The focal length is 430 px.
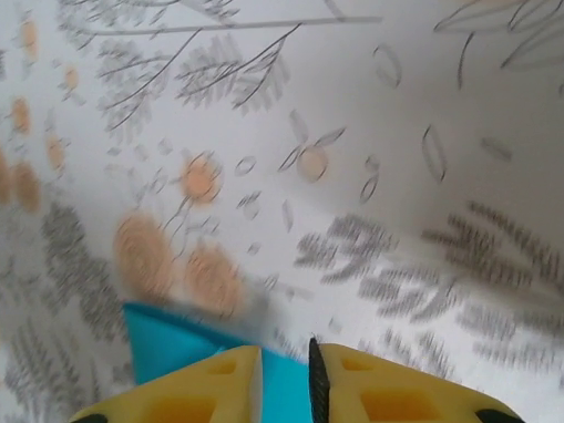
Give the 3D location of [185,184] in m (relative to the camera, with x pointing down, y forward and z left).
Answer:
(-0.010, 0.159, 0.035)

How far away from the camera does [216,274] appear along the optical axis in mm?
158

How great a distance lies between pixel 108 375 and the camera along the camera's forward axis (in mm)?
223

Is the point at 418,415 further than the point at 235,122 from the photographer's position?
No

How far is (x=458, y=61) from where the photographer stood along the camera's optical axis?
0.316ft

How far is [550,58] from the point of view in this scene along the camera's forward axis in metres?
0.086

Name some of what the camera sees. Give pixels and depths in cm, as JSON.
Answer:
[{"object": "paper", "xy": [165, 334], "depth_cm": 17.8}]

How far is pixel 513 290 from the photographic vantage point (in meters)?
0.099

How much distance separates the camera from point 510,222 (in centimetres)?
9.6

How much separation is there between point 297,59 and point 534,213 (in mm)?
72

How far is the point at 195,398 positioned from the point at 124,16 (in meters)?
0.147

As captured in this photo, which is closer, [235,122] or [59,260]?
[235,122]

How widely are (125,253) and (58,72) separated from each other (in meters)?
0.091

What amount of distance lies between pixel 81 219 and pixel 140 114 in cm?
7.3

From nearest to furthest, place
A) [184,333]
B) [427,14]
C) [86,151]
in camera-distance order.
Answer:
[427,14] < [184,333] < [86,151]

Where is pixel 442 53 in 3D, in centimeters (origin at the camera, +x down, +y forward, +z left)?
(-3.6, 9.8, -3.7)

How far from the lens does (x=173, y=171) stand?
6.39 inches

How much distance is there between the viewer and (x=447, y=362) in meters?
0.112
